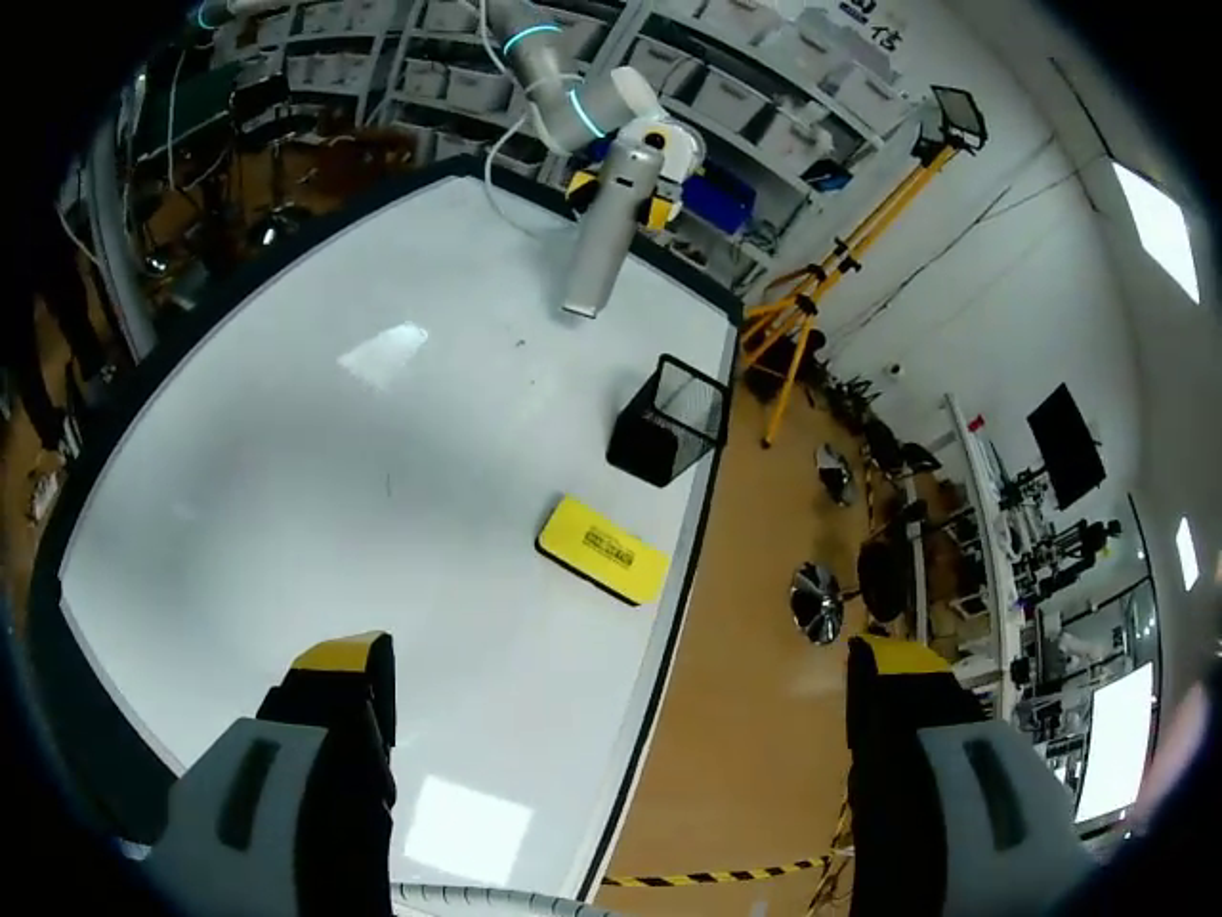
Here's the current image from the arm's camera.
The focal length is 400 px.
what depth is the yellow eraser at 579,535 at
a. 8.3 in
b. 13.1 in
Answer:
b
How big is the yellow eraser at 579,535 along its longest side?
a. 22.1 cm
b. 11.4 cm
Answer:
b
